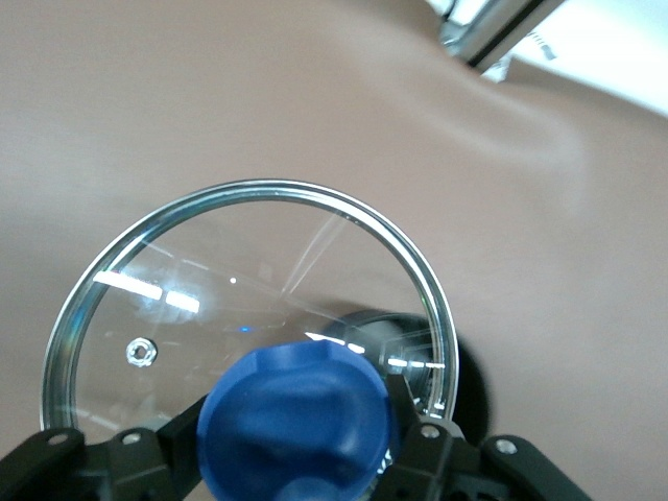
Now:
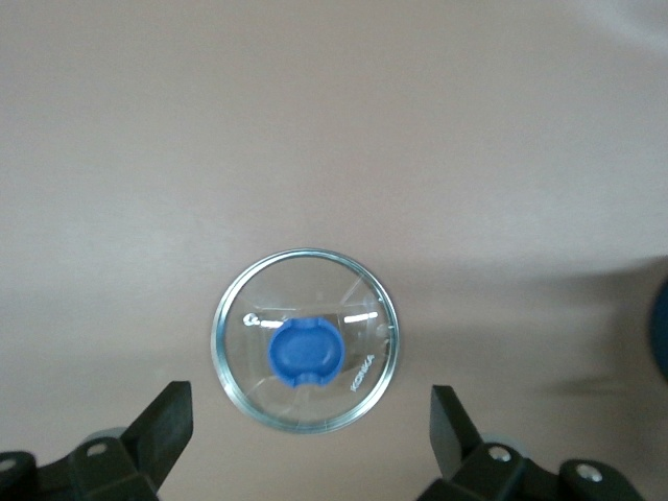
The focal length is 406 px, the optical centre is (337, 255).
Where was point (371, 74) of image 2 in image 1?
[112, 19]
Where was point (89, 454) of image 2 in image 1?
on the gripper
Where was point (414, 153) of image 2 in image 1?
[126, 110]
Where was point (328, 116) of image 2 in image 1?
[49, 40]
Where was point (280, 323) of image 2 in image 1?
out of view
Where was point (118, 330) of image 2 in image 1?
out of view
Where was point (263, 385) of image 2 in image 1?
out of view
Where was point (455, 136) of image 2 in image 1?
[175, 110]
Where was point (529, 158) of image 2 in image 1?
[241, 158]
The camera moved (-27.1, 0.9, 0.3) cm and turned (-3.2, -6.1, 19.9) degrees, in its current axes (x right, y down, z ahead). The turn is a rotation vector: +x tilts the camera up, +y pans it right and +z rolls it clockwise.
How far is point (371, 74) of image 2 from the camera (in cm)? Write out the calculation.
Same point in image 1: (112, 19)
Lens distortion: small
With the camera's turn undone = (112, 19) rotated by (3.2, 6.1, -19.9) degrees = (93, 85)
Shift in x = 93 - 371 = -278 px
Pixels from centre = 93 - 337 = -244 px
Depth = (focal length × move right - pixels from centre × move ahead) / shift = (406 × (-27.1) - (-244) × 0.3) / (-278) = (-11002.6 - (-73.2)) / (-278) = -10929.4 / (-278) = 39.3 cm
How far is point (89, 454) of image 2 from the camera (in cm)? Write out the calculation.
Same point in image 1: it moves with the camera, so can't triangulate
Depth ≈ 10.3 cm
